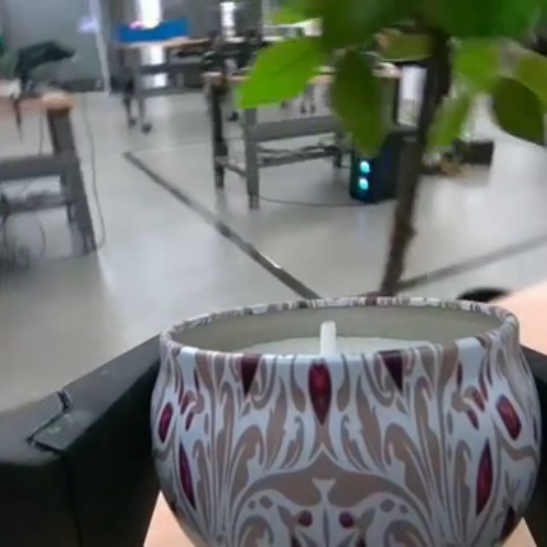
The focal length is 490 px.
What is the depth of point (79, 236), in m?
3.001
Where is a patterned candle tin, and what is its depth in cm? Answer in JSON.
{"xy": [345, 427], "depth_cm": 6.2}
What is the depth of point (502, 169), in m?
4.170
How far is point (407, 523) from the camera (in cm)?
6.3
